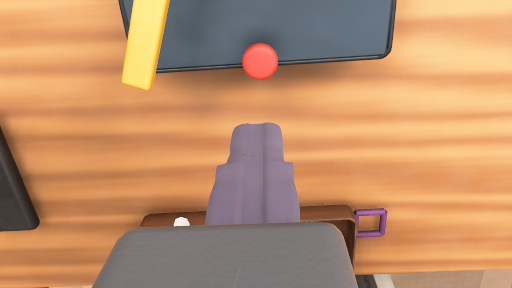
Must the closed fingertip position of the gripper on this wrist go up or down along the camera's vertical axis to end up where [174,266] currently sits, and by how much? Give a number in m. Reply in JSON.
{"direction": "down", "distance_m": 0.017}

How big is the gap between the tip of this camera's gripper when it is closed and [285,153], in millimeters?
250

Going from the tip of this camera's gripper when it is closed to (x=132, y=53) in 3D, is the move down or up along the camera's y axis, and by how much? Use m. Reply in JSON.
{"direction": "up", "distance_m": 0.056}

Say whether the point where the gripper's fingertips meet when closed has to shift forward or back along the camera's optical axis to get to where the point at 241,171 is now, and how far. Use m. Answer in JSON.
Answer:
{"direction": "back", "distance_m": 0.043}

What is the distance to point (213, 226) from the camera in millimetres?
50

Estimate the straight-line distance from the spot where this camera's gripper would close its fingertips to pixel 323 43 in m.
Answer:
0.166

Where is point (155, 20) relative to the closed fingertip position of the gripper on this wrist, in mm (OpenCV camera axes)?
(-63, -75, 57)

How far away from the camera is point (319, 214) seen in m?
0.429

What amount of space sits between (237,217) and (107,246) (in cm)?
44.1

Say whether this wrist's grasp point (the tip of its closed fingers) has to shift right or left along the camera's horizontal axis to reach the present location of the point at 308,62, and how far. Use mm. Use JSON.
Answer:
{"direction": "right", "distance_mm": 44}

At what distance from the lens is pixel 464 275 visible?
1.492 metres

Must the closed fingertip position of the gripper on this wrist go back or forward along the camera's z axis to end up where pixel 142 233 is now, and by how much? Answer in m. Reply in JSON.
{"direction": "back", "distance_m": 0.119}

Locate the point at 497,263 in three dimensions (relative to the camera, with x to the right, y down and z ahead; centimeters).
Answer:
(32.3, 16.0, 48.7)

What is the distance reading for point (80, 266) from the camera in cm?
50.0

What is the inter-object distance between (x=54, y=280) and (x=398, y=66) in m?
0.525

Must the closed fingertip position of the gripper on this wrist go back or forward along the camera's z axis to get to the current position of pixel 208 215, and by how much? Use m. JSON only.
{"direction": "back", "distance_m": 0.064}

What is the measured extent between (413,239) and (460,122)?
16.5cm

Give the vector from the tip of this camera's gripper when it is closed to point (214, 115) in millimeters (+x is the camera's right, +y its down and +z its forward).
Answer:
(-46, -29, 228)

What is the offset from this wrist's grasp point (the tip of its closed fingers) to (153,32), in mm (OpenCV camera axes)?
(-65, -68, 61)

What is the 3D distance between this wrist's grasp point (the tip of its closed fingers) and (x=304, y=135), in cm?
24.3
